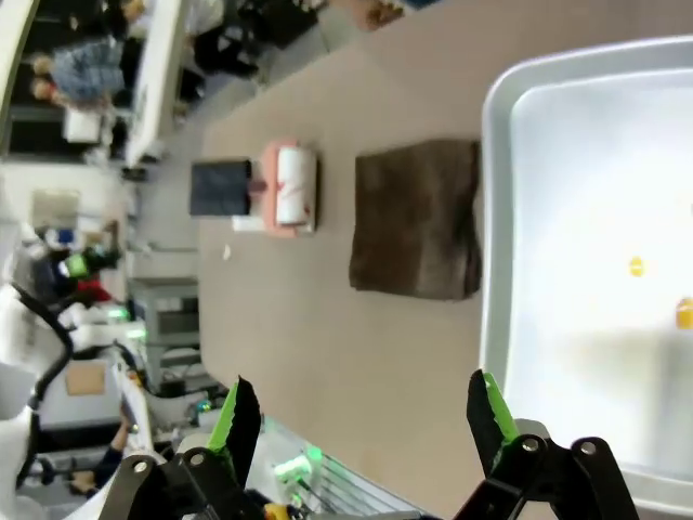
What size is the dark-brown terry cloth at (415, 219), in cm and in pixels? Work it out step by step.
Real span ≈ 16.0 cm
Edges: (415, 144), (415, 296)
Span in pixels = 296 − 144 = 152 px
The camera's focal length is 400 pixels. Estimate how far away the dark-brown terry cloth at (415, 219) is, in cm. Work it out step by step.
Depth = focal length × real span / span in pixels = 400 × 16.0 / 152 = 42.1 cm
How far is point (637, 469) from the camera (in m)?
0.23
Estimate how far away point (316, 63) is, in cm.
55.4
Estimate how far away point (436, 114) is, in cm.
39.3
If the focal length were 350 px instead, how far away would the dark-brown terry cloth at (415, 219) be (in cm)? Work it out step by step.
Depth = focal length × real span / span in pixels = 350 × 16.0 / 152 = 36.8 cm
